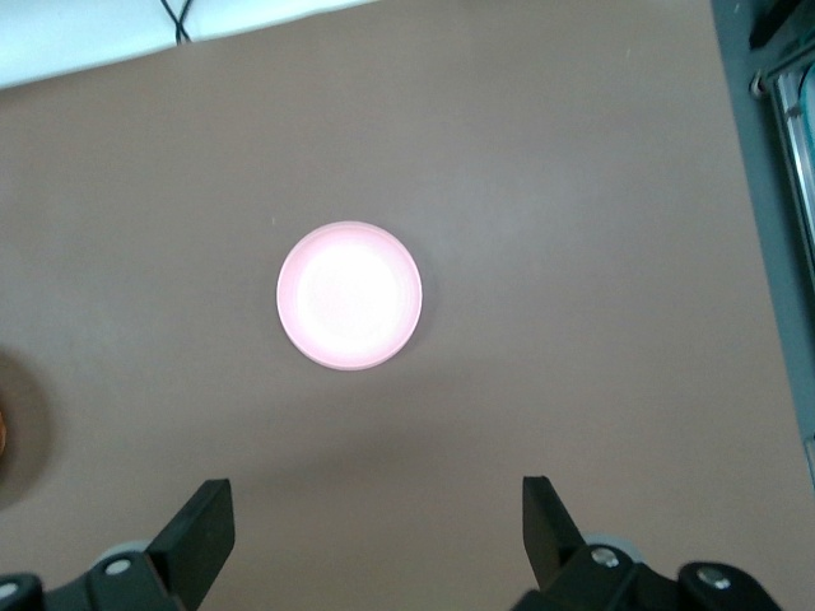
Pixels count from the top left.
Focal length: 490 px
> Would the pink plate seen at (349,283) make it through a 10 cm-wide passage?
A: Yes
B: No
B
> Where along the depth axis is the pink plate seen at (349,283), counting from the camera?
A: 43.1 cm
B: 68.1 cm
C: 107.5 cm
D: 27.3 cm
B
